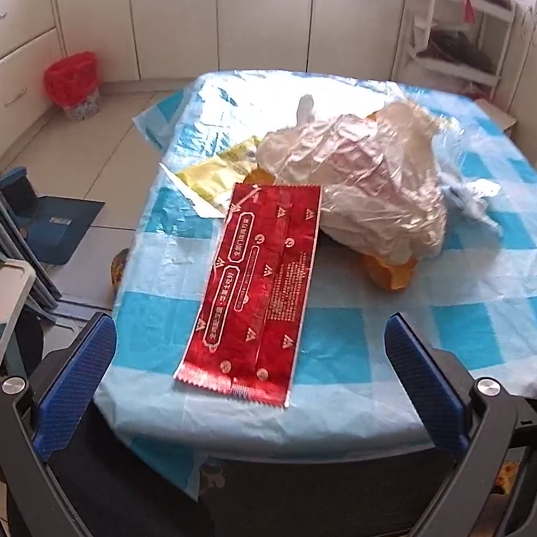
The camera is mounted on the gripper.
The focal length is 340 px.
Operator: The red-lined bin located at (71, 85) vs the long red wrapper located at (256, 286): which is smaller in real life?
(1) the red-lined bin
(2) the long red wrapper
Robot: 2
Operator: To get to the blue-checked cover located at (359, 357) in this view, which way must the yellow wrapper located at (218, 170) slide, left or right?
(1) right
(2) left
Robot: 1
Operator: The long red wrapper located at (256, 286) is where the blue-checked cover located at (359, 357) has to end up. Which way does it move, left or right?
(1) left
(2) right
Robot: 1
